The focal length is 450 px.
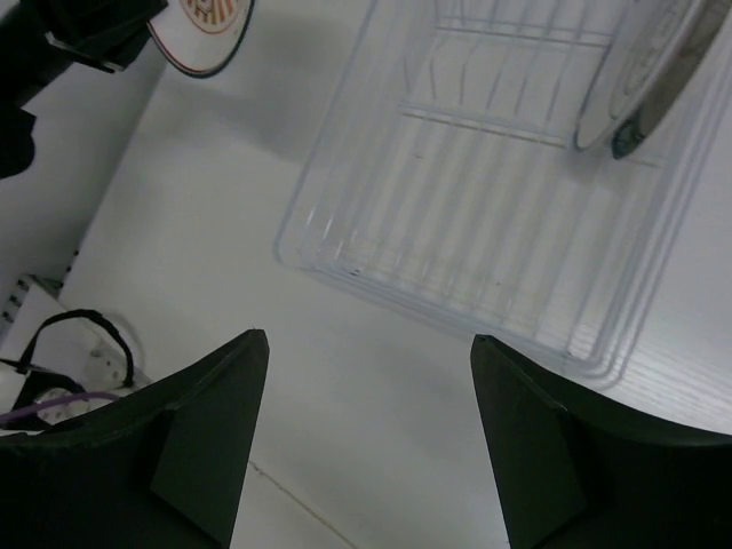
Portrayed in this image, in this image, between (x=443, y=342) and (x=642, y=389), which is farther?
(x=443, y=342)

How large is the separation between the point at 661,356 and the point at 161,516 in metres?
0.416

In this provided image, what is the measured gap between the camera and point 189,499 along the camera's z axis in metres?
0.089

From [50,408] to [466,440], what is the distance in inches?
17.31

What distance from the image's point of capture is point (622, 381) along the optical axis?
0.390 meters

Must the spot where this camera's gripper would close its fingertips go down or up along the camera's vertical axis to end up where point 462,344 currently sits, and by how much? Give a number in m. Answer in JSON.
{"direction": "down", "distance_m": 0.043}

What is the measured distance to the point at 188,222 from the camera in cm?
62.7

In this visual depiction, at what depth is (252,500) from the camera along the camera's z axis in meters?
0.509

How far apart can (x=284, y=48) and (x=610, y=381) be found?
22.38 inches

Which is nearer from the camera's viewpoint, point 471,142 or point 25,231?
point 471,142

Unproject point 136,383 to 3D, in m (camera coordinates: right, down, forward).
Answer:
(-0.325, 0.142, 0.611)

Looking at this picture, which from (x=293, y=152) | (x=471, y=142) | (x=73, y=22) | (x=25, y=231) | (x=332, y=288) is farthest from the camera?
(x=25, y=231)

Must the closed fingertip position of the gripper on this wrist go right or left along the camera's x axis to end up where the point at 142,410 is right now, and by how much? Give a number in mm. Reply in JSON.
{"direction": "left", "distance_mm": 40}

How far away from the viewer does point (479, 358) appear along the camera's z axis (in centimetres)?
14.1

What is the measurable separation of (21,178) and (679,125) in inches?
34.82

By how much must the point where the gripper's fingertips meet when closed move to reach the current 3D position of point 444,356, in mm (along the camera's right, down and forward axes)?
(73, 55, 306)

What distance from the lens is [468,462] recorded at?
428mm

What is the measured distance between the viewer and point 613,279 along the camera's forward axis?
40.6 cm

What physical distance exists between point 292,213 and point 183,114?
27.1 centimetres

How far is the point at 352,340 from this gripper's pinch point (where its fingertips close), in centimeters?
35.2

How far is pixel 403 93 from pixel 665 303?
354mm

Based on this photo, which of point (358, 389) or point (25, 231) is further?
point (25, 231)

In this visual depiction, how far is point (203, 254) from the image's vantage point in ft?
1.988

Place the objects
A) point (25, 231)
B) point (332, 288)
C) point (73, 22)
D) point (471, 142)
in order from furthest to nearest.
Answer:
point (25, 231) > point (332, 288) > point (471, 142) > point (73, 22)

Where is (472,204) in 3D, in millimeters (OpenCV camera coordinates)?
(103, -79, 471)

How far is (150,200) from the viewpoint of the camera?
0.665 m

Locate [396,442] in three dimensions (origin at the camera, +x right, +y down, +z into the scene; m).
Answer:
(0.022, 0.165, 0.458)
